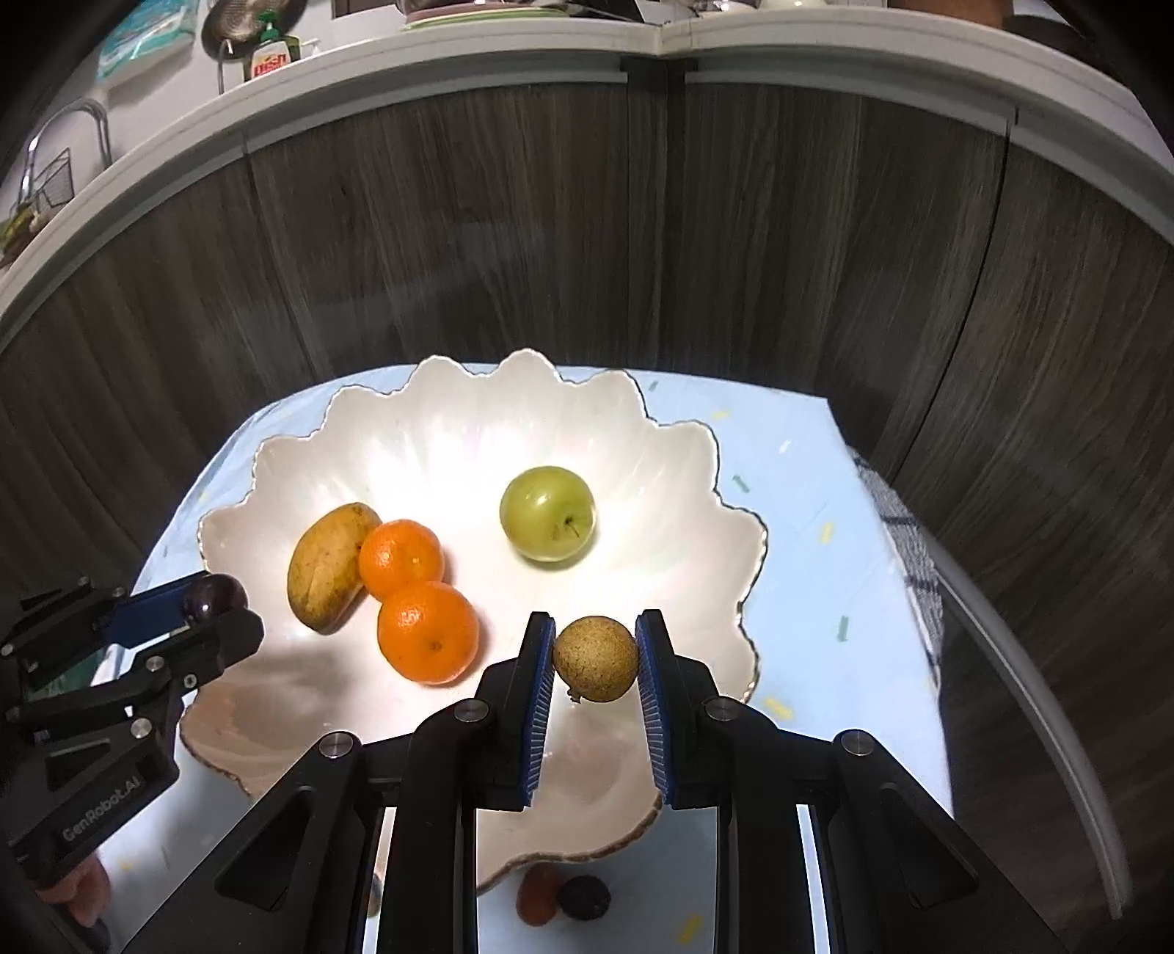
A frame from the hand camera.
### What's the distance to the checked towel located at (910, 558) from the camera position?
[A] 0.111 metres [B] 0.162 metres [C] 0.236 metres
[C]

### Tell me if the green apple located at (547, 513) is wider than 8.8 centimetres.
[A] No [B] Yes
[A]

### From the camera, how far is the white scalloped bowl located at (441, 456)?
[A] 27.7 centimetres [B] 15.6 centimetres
[A]

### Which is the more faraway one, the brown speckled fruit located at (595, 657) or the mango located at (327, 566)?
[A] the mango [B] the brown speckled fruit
[A]

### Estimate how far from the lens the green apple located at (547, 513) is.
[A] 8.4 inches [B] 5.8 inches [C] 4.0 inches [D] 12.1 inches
[A]

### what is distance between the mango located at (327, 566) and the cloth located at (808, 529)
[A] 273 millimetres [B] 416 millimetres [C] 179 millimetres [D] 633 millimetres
[A]

